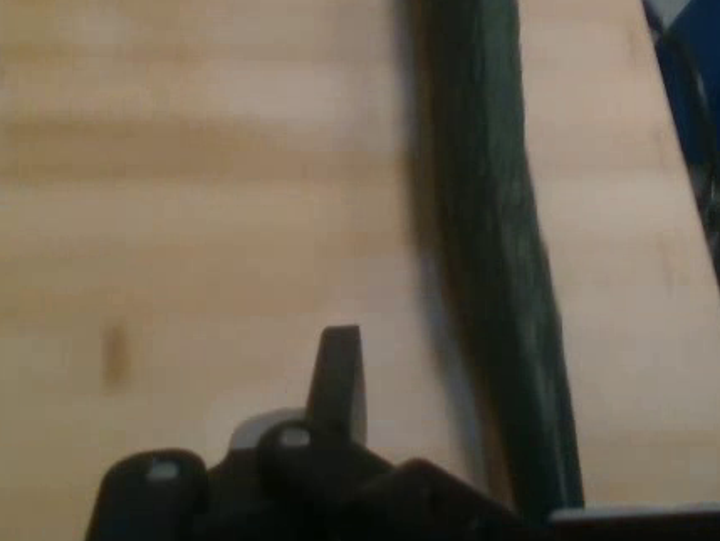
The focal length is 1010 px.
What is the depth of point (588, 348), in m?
0.365
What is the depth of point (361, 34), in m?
0.398
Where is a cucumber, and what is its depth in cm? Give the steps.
Pixel: (489, 227)
Opposite edges: (432, 155), (524, 144)
Apparent size = √((524 - 432)² + (155 - 144)²) = 93 px
Physical size ≈ 3.4 cm
Distance = focal length · physical size / apparent size = 1010 · 3.4 / 93 = 36.9 cm
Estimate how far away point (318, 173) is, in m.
0.367
